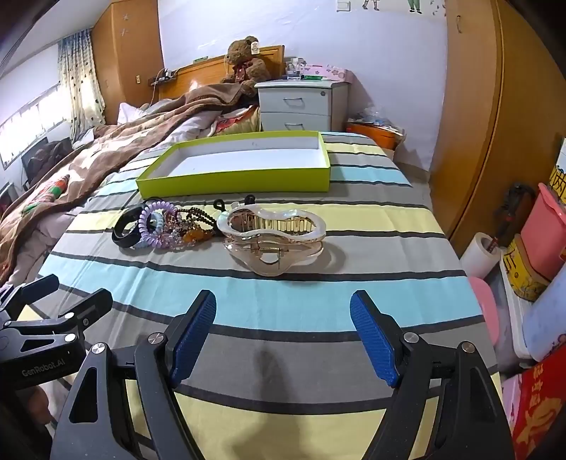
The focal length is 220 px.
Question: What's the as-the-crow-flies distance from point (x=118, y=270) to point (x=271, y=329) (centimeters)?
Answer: approx. 17.9 cm

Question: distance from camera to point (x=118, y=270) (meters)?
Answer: approx. 0.188 m

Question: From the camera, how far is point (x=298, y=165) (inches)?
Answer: approx. 12.5 in

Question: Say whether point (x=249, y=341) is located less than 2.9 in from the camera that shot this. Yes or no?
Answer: no

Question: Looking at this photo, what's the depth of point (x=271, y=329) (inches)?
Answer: approx. 5.7 in

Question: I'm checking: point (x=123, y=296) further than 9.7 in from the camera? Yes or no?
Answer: no

